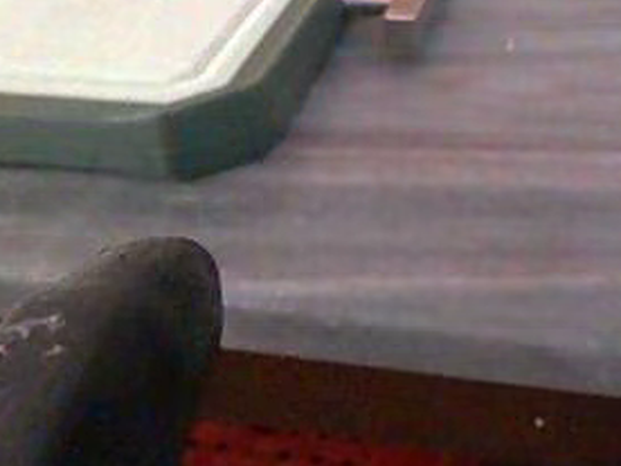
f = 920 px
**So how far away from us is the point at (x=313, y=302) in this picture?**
approximately 0.211 m

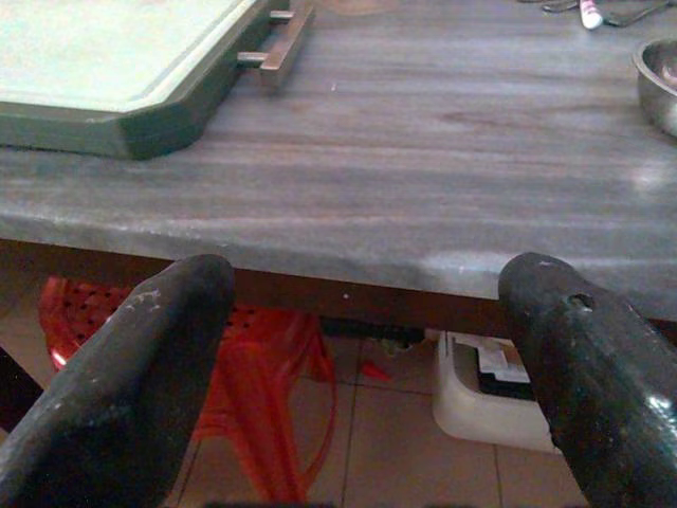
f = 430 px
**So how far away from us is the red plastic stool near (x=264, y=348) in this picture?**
approximately 0.422 m

